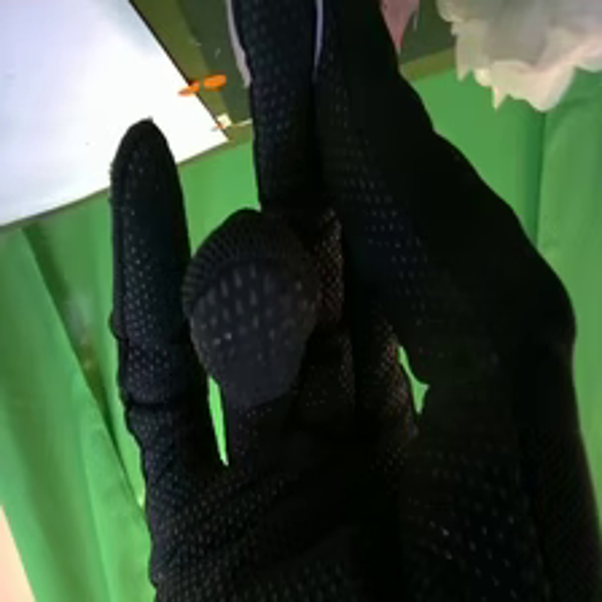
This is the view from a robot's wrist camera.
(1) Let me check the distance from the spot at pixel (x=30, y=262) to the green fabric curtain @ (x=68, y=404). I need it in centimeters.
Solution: Roughly 20.1 centimetres.
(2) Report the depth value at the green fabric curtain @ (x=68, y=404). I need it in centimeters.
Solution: Looks like 72.1 centimetres.
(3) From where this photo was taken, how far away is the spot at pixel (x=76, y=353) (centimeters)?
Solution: About 71.7 centimetres from the camera.
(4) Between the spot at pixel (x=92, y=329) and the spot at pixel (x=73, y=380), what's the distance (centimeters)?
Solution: The distance is about 8.3 centimetres.
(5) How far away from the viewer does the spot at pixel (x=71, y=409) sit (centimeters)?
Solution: It's about 72.3 centimetres away.
